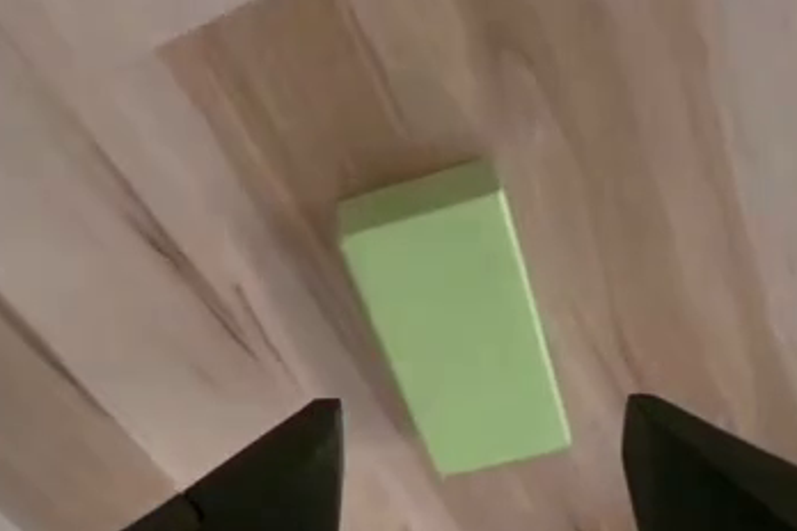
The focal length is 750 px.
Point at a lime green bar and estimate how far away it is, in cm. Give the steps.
Pixel: (454, 316)
Edges: (380, 344), (534, 300)
Apparent size = √((534 − 380)² + (344 − 300)²) = 160 px
Physical size ≈ 2.9 cm
Distance = focal length × physical size ÷ apparent size = 750 × 2.9 ÷ 160 = 13.6 cm
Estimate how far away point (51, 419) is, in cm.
16.5
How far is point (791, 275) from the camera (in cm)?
14.9
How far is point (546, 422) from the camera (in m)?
0.15
